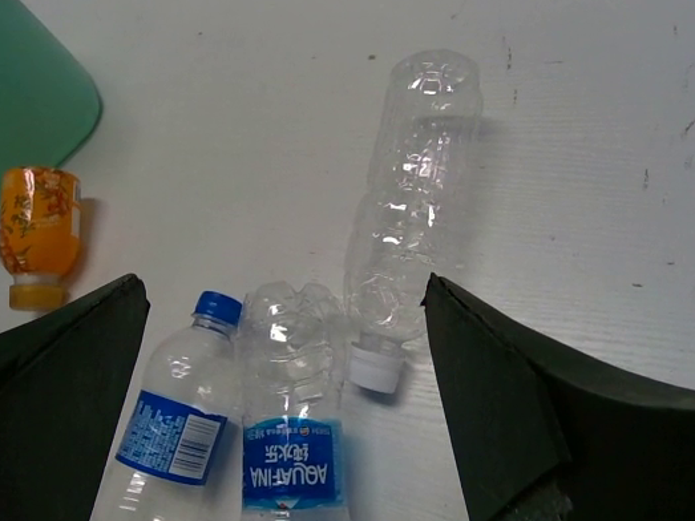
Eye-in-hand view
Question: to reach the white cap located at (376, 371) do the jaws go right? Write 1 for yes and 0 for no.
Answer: 1

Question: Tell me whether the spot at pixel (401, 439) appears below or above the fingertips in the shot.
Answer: below

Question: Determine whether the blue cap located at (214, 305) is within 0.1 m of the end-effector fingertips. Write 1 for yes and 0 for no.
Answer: 0

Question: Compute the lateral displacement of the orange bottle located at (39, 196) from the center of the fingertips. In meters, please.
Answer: 0.218 m left

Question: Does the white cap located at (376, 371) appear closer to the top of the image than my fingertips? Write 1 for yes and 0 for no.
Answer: 0

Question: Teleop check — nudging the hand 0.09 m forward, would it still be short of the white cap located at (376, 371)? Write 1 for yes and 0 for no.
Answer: 0

